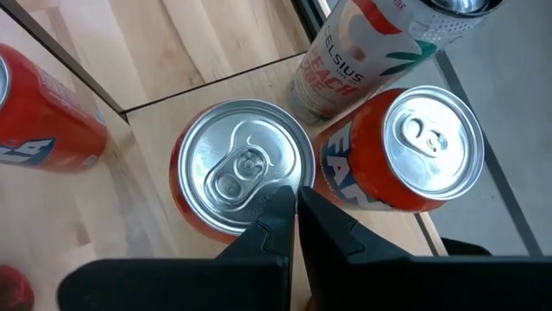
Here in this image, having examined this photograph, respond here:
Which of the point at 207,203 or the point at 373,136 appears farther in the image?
the point at 373,136

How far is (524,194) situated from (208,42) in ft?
5.62

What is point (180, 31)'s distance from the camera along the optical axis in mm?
289

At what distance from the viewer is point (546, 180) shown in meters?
1.40

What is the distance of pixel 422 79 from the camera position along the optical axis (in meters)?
1.37

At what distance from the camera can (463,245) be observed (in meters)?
0.30

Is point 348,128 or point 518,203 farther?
point 518,203

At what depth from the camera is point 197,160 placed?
0.354 feet

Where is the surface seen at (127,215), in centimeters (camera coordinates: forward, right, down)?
(25.0, -13.1, 5.5)

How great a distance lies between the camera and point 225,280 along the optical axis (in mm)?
34

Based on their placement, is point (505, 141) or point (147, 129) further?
point (505, 141)

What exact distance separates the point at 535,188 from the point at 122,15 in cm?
184.7

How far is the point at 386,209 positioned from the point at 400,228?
0.411 feet

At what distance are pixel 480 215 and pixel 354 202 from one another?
148.0cm

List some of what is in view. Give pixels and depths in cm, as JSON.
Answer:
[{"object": "orange Fanta can", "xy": [241, 168], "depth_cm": 11.2}]

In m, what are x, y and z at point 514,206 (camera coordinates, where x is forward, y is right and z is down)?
(1.340, 1.159, 0.258)

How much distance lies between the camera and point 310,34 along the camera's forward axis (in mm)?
309

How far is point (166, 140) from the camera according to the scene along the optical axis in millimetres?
224
